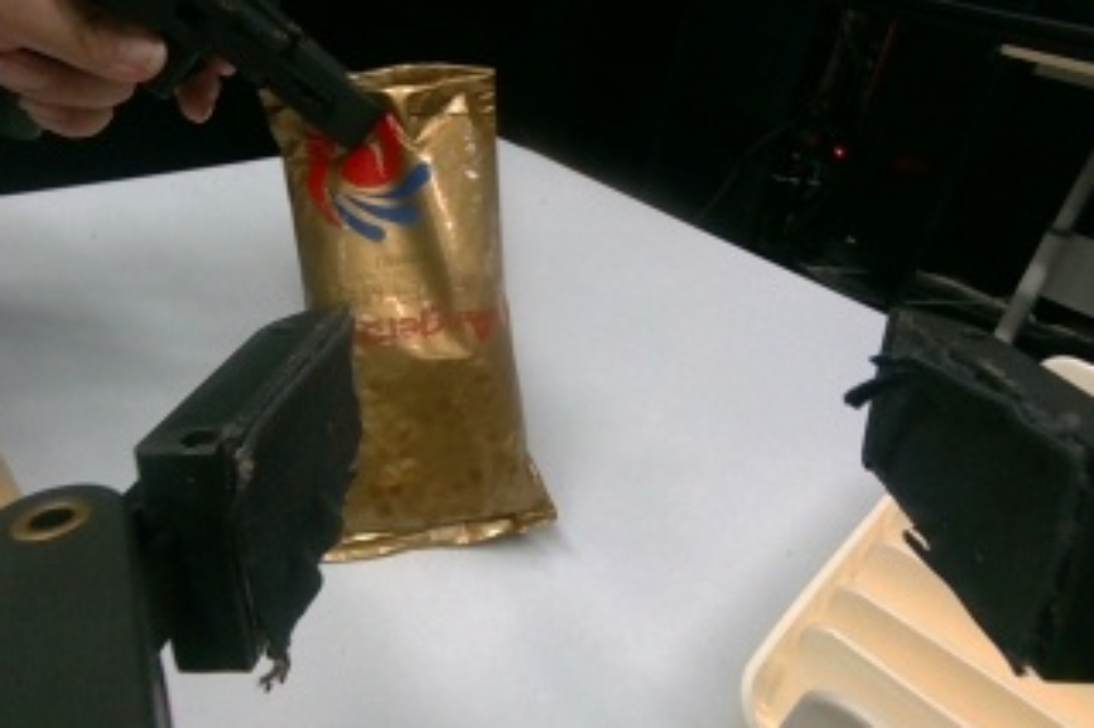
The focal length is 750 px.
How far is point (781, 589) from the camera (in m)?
0.303
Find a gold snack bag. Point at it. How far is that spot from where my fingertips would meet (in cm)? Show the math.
Where the fingertips would meet: at (597, 364), depth ≈ 11.2 cm
Gold snack bag: at (398, 199), depth ≈ 29.5 cm
Forward = object depth - fingertip depth = 29.5 - 11.2 = 18.3 cm
Right of the fingertips ≈ -6.5 cm
Down from the fingertips ≈ -5.4 cm
Distance = √(forward² + right² + down²) = √(18.3² + (-6.5)² + (-5.4)²) = 20.2 cm
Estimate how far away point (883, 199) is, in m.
2.021
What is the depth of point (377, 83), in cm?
29.5
